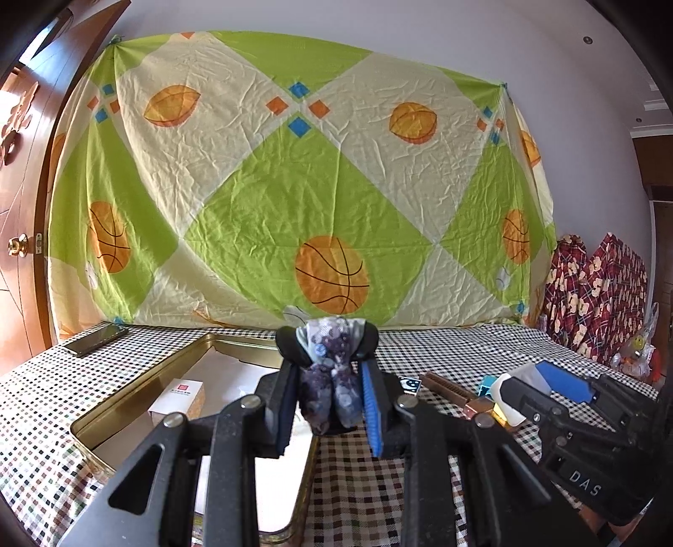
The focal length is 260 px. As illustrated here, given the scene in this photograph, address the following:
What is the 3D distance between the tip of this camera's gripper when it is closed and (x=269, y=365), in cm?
26.7

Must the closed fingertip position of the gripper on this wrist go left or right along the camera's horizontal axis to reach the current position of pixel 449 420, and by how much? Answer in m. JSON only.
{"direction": "right", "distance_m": 0.038}

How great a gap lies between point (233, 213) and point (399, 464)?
0.47 m

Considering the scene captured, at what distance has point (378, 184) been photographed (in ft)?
1.64

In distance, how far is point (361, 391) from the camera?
0.312 ft

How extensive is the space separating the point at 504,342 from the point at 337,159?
55.0 cm

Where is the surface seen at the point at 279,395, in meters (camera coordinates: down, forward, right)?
(0.035, 0.078, -0.016)

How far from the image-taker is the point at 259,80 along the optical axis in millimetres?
410

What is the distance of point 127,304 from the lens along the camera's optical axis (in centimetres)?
43.1

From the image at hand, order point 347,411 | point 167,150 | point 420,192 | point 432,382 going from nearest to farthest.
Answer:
point 347,411, point 432,382, point 167,150, point 420,192

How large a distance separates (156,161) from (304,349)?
0.54m

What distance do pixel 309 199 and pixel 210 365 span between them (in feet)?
1.13

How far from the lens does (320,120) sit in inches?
17.88

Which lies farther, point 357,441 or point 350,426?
point 357,441

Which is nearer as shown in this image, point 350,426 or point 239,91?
point 350,426

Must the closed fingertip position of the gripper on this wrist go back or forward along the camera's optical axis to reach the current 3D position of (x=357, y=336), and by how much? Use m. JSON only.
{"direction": "back", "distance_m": 0.023}

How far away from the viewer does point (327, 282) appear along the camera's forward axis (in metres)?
0.51

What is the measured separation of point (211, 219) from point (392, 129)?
1.419ft

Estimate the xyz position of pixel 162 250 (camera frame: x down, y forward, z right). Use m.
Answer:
(-0.078, 0.451, -0.348)

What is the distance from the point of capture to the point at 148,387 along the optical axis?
0.725 ft

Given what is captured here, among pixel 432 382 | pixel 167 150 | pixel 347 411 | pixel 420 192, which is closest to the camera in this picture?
pixel 347 411

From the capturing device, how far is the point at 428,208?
0.53 metres

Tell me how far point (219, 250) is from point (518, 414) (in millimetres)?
510

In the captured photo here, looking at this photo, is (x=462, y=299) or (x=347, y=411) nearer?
(x=347, y=411)

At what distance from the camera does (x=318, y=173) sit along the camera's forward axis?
1.550ft

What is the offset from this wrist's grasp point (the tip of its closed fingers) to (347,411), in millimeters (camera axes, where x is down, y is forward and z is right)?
(13, -39, 7)

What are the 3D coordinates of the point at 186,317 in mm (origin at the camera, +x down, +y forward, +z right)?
(64, 489, -307)
